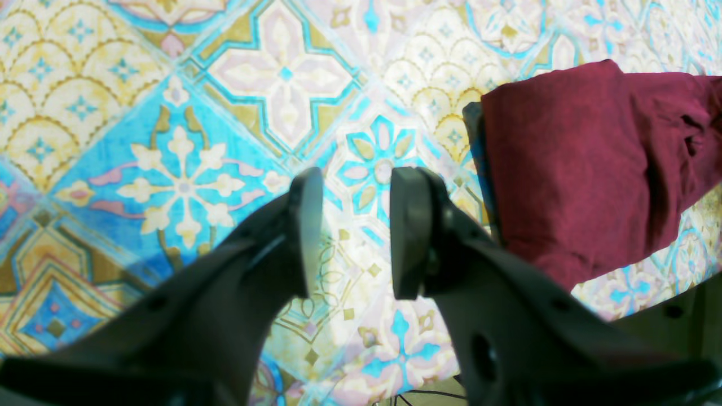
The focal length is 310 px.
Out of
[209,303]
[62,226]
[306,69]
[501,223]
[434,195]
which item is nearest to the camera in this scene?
[209,303]

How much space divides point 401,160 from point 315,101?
70 mm

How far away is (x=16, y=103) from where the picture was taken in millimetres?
146

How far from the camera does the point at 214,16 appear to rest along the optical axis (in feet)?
0.581

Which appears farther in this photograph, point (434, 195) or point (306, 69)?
point (306, 69)

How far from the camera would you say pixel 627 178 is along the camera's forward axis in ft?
0.795

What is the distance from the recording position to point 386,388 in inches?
8.17

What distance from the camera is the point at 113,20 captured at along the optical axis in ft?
0.526

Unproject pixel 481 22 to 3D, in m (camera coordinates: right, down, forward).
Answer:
(0.091, -0.146, 0.242)

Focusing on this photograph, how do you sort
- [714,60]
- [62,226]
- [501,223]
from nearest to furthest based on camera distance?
[62,226] < [501,223] < [714,60]

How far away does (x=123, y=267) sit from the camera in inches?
6.30

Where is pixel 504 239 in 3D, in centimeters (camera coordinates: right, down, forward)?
(10.7, 2.6, 23.8)

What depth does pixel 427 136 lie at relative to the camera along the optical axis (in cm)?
22.4

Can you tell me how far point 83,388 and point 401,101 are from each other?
0.212m

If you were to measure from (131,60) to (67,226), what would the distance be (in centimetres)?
9.3

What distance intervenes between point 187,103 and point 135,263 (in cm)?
9.2

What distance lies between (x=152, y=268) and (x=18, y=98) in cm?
10.4

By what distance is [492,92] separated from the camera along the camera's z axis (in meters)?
0.218

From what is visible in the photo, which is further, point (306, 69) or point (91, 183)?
point (306, 69)

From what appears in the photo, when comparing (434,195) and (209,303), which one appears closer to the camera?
(209,303)

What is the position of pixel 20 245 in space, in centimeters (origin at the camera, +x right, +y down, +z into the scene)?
(-16.9, 1.9, 14.6)

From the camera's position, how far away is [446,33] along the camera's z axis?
0.231 meters

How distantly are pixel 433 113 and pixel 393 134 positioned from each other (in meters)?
0.037
